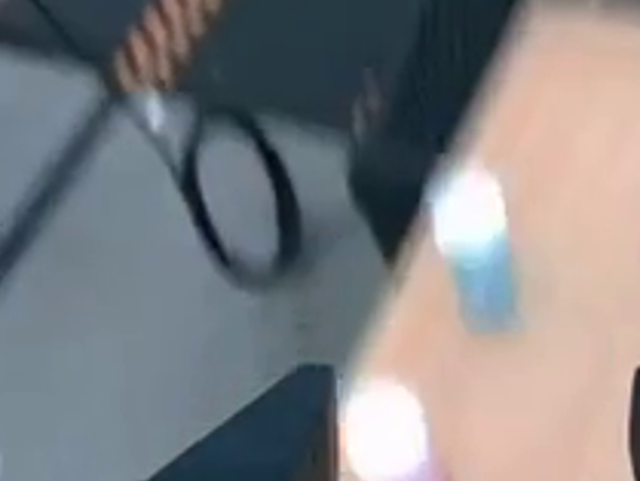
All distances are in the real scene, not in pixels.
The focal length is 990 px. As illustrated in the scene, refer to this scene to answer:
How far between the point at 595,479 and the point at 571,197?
118 millimetres

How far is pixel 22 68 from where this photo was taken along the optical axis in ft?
6.939

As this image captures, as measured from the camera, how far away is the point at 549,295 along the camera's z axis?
0.380 meters

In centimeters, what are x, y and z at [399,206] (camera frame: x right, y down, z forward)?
(8.3, -3.4, 100.7)

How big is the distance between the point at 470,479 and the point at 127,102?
1.697m

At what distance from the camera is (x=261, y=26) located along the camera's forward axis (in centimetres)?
196.4

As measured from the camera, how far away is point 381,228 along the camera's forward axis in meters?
1.073

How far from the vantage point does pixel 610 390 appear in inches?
13.89

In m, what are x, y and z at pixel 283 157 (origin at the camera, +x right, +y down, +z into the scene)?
(-0.061, -0.146, 1.770)

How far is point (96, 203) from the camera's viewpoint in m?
1.855

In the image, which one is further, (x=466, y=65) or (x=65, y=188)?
(x=65, y=188)

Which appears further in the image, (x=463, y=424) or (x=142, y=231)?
(x=142, y=231)

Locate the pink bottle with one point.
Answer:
(390, 442)

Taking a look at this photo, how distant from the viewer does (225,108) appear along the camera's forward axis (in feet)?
5.279

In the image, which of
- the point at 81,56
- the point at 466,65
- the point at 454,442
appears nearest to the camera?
the point at 454,442

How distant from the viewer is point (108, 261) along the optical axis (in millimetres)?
1774

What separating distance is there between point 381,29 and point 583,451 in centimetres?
159.1

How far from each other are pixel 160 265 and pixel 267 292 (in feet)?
0.716
